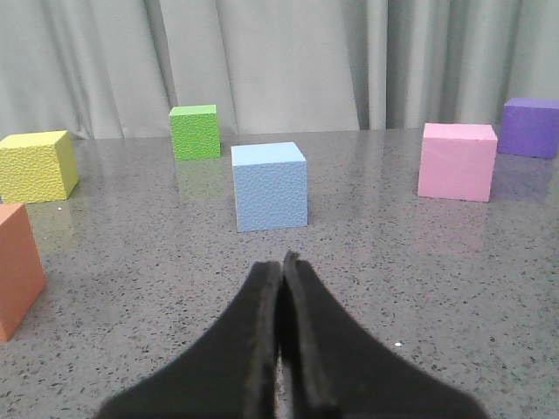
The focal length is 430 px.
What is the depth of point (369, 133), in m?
0.668
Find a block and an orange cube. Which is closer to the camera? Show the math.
Block: pixel (268, 170), depth ≈ 34.7 cm
Orange cube: pixel (22, 275), depth ≈ 27.1 cm
Depths: 27.1 < 34.7
Closer: orange cube
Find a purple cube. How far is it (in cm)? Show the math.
Position in the image: (530, 120)
Opposite edges: (527, 156), (533, 98)
Size in the image = sqrt((533 - 527)^2 + (156 - 98)^2) = 58 px
True size ≈ 7.0 cm
Depth = focal length * true size / size in the image = 430 * 7.0 / 58 = 51.9 cm
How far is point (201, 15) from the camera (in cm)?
62.1
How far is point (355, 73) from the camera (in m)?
0.676
